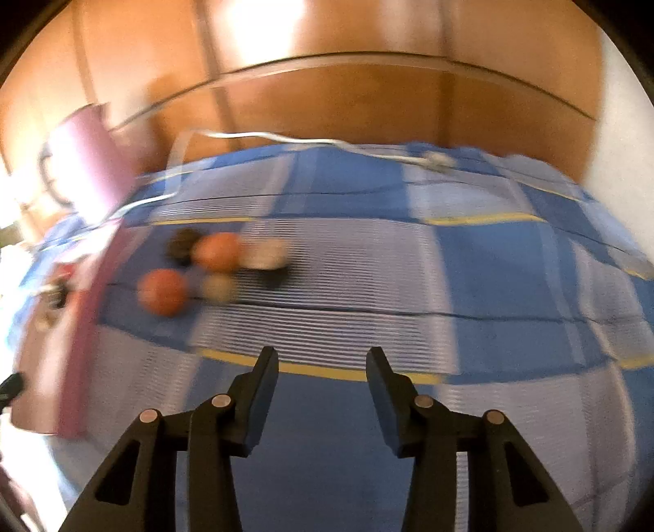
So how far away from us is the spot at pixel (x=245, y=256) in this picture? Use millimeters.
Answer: 185
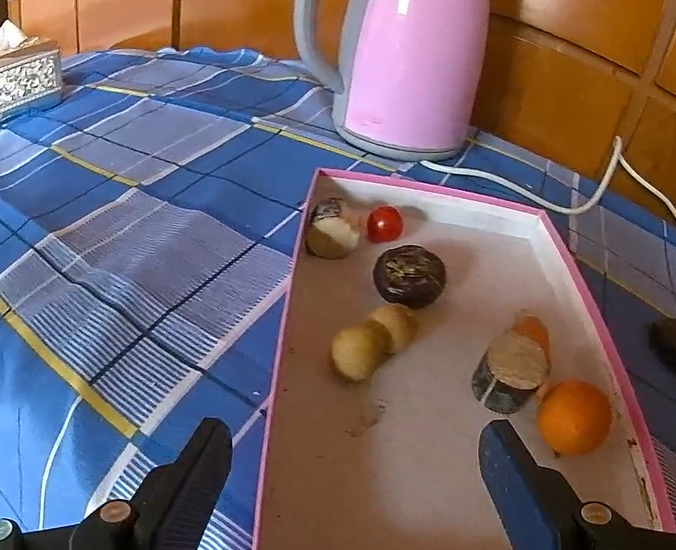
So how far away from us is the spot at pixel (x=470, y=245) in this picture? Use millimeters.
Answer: 311
